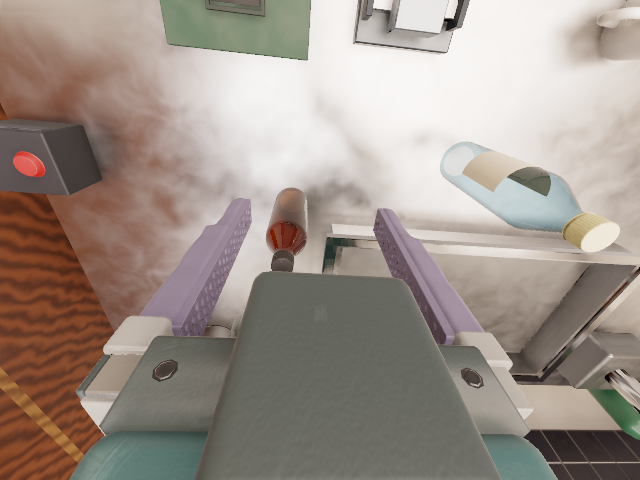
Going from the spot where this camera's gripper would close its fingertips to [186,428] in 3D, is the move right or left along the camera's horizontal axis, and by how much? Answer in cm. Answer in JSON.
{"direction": "left", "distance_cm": 2.0}

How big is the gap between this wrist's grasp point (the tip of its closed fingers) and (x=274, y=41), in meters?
0.31

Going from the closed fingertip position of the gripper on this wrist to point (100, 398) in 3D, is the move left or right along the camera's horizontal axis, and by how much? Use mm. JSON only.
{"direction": "left", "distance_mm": 46}

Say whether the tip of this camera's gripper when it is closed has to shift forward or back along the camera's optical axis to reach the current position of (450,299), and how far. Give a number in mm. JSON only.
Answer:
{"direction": "back", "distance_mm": 73}

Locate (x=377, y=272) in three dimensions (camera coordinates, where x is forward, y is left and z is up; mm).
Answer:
(566, -127, -72)

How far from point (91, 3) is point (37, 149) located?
0.20m

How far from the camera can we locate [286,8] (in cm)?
32.8

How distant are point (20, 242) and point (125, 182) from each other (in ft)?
0.98

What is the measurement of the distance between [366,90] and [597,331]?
919mm

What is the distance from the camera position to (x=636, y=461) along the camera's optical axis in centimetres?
97.7

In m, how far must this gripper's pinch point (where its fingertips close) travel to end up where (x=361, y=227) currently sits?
0.35

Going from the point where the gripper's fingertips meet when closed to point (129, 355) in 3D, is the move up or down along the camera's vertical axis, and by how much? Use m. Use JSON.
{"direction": "down", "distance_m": 0.045}

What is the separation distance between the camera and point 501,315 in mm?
655

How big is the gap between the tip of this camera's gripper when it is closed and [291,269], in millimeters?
159

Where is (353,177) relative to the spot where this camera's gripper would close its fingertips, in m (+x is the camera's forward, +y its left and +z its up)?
(0.293, -0.064, 0.096)

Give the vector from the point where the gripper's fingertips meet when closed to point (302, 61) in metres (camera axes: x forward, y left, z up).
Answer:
(0.200, 0.021, 0.241)

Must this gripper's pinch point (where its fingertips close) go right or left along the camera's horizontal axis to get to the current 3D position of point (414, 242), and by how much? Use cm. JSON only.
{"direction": "right", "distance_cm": 5.2}

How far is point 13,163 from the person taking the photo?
1.149ft

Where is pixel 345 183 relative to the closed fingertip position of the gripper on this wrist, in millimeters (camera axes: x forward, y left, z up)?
(299, -50, 87)

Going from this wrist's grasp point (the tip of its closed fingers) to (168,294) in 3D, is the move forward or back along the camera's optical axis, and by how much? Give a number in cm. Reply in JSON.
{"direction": "back", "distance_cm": 8.3}
